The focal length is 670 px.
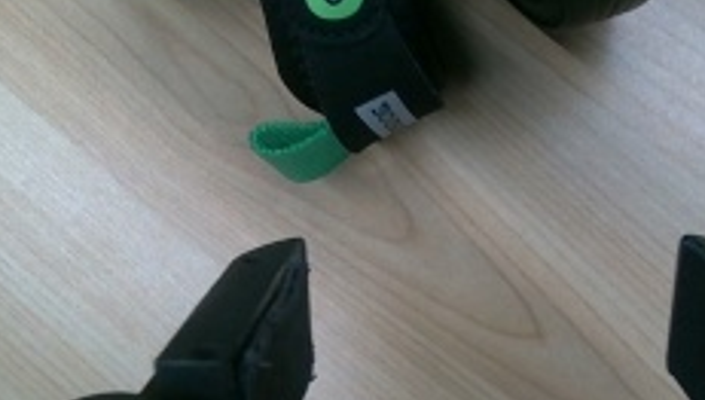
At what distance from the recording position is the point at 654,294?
15.6 centimetres

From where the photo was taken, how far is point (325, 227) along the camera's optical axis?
0.170 meters

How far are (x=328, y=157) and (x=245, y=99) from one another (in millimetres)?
41

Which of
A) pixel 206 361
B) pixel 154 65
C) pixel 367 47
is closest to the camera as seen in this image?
pixel 206 361

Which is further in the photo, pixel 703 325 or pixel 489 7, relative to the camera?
pixel 489 7

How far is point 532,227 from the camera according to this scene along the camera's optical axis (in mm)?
162

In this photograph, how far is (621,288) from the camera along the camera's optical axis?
15.7 cm

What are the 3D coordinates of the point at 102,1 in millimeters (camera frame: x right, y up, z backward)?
(-64, 52, -185)

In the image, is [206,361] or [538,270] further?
[538,270]

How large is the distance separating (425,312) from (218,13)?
0.308 ft

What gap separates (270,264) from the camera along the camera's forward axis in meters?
0.096

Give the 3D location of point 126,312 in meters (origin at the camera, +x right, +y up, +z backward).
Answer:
(-0.056, -0.029, -0.175)

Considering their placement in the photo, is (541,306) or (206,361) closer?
(206,361)

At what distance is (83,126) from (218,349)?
127mm

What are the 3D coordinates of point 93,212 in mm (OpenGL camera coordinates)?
(-66, -3, -179)

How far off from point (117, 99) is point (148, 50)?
0.049 ft

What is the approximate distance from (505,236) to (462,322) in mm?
24

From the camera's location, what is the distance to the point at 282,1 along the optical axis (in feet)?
0.401

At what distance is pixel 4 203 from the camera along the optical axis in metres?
0.183

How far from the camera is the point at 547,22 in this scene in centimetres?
14.8

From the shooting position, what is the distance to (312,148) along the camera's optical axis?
0.461 feet

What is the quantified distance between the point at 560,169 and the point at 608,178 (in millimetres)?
12

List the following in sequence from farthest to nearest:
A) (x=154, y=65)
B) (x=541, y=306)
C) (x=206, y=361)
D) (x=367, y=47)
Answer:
1. (x=154, y=65)
2. (x=541, y=306)
3. (x=367, y=47)
4. (x=206, y=361)
